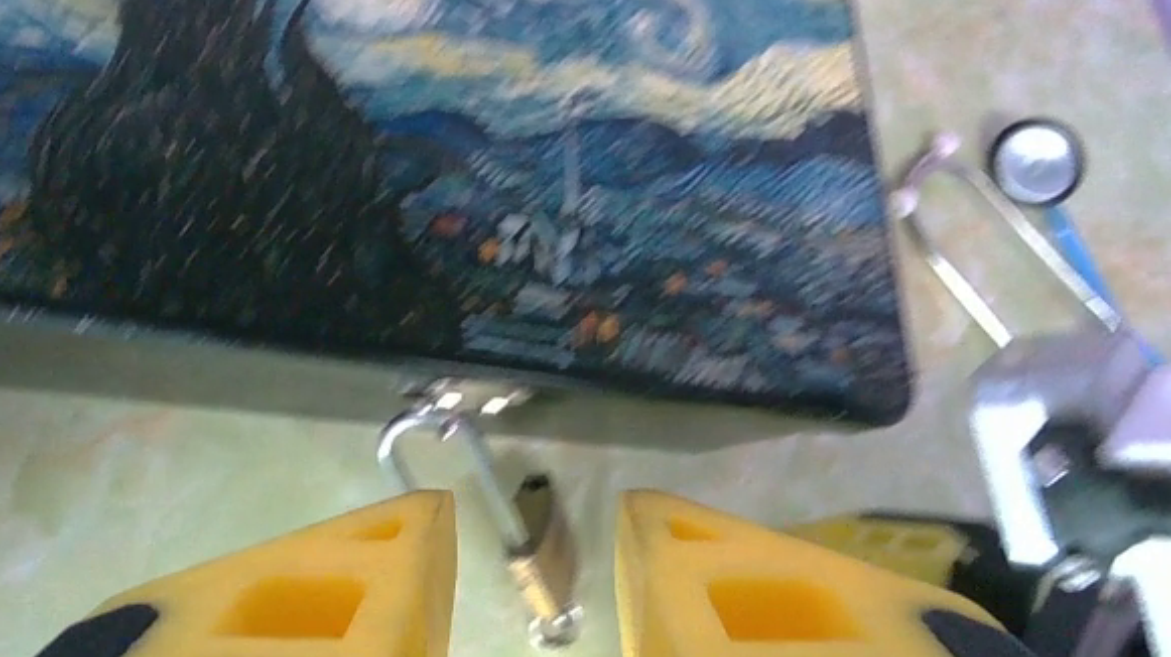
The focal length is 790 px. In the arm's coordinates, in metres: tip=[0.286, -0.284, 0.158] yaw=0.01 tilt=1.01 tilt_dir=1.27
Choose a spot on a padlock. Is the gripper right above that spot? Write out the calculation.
Padlock: pixel (533, 524)
Going straight down, the gripper lands at: (393, 517)
Offset right in the image ≈ 0.060 m
Offset up in the image ≈ 0.006 m
Image right, in the arm's axes = (cos(yaw), sin(yaw)) = (cos(0.01), sin(0.01)) = (1.000, 0.010)
Image up, in the arm's axes = (-sin(yaw), cos(yaw)) = (-0.010, 1.000)
Move = offset right · image right + offset up · image up = 0.060 · (1.000, 0.010) + 0.006 · (-0.010, 1.000) = (0.060, 0.007) m
Target = tip + move = (0.286, -0.284) + (0.060, 0.007) = (0.346, -0.277) m
Distance to move = √(0.060² + 0.007²) = 0.060 m
Lined up (within 0.02 m)? 0.060 ≥ 0.02, so no
